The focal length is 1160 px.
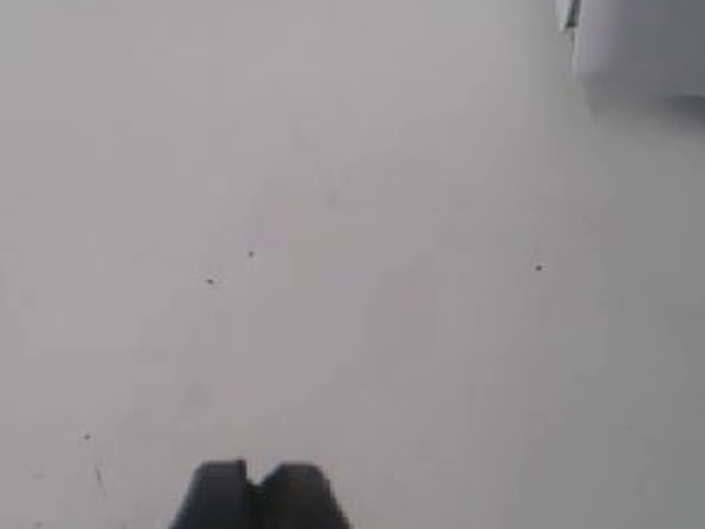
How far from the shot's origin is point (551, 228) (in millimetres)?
346

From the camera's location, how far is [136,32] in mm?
423

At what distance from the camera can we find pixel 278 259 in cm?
33.7

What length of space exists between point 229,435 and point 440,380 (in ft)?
0.185

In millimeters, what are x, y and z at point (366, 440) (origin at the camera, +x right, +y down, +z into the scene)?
(3, 43, 291)

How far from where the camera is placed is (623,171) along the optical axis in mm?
364

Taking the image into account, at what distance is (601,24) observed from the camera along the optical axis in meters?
0.351

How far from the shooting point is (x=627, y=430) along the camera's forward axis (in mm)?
294

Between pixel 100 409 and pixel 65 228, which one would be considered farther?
pixel 65 228

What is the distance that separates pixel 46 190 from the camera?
1.178 feet

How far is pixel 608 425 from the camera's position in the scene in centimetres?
29.6

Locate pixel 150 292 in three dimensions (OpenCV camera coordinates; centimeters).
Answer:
(-5.7, 0.8, 32.7)

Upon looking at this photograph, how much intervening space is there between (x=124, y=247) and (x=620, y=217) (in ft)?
0.477

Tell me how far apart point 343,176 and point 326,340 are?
0.224ft

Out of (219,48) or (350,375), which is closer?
(350,375)

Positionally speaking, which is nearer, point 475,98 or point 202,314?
point 202,314

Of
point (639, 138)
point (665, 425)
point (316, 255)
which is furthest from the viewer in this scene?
point (639, 138)

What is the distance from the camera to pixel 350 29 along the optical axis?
421 mm

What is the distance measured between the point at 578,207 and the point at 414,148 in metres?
0.055

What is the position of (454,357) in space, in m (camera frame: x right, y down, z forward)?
(0.026, 0.024, 0.311)

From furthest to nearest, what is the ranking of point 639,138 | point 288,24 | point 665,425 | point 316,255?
point 288,24 > point 639,138 > point 316,255 > point 665,425
